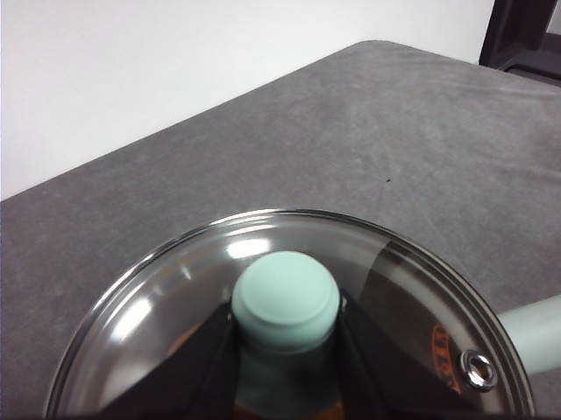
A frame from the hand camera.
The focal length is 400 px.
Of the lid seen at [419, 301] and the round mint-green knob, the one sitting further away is the lid.
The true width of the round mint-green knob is 0.029 m.
